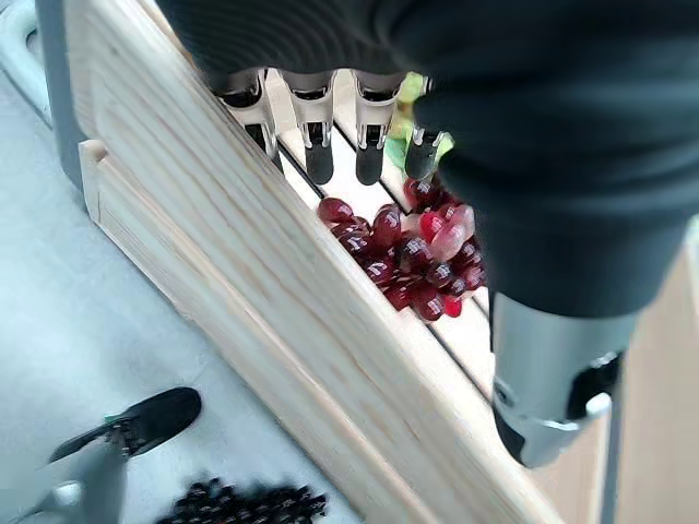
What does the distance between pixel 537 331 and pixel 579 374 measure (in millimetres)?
15

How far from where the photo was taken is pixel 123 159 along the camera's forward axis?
16.4 cm

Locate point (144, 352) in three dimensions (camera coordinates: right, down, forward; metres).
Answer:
(-0.342, 0.114, 0.553)

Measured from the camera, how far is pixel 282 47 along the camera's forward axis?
0.075m

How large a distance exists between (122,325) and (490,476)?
584 millimetres

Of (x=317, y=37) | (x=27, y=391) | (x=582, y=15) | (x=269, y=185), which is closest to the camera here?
(x=582, y=15)

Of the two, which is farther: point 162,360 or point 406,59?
point 162,360

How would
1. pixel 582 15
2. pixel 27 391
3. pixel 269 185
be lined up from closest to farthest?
pixel 582 15, pixel 269 185, pixel 27 391

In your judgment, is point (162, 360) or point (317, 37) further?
point (162, 360)

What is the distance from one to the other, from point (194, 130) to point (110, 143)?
0.259 feet

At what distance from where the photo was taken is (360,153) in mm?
176

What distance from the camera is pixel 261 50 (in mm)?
78

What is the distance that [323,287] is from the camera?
131 millimetres

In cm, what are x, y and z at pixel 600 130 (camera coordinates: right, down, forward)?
(3.3, -2.1, 4.7)

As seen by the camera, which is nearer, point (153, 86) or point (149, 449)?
point (153, 86)

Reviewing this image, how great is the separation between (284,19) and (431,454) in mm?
170

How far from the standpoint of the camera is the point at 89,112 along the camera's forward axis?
0.155 m

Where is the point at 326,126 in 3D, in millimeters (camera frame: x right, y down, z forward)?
(-14, -71, 156)

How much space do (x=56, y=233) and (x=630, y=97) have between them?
684 millimetres

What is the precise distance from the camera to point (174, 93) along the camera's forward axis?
4.26 inches

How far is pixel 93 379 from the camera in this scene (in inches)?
20.56

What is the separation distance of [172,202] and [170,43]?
7.4cm

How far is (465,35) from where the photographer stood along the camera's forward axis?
49mm
